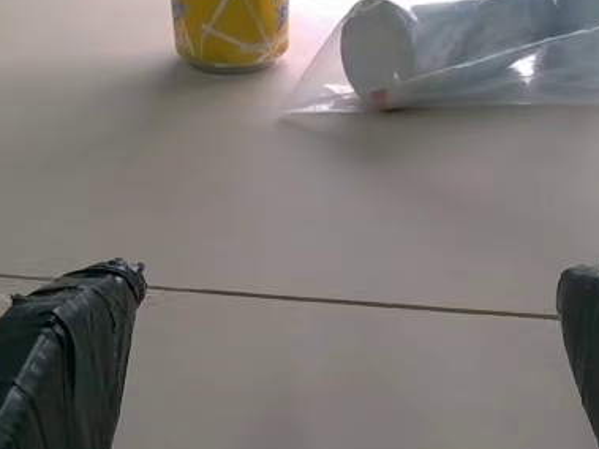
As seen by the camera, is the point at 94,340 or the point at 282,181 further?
the point at 282,181

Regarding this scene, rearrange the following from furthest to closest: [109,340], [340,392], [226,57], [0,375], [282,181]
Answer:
[226,57] > [282,181] > [340,392] > [109,340] > [0,375]

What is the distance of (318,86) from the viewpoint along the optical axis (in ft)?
1.05

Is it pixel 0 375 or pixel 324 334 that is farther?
pixel 324 334

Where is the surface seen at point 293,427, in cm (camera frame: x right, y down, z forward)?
(-0.2, 4.9, 15.1)

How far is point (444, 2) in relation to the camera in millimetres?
292

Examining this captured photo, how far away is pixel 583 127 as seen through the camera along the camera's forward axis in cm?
30.0

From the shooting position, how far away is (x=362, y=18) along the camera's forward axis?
0.947ft

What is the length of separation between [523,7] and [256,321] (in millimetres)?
213

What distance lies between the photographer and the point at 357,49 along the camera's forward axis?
29.8 cm

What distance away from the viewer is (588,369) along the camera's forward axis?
0.09 metres

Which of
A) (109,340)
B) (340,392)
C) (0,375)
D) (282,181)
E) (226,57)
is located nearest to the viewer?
(0,375)

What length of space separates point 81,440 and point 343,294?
0.13 metres

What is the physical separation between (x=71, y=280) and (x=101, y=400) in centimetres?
1.8

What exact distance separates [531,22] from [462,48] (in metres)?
0.04

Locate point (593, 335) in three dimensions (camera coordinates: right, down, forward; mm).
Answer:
(42, 16, 90)

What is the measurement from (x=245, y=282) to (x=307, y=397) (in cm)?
5.2

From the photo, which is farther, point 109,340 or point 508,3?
point 508,3

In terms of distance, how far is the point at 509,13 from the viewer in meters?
0.30

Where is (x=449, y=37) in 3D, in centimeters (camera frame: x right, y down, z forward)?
(7.1, -8.9, 29.8)

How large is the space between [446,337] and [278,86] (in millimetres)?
204

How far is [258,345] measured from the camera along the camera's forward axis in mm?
176

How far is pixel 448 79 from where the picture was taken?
1.012ft
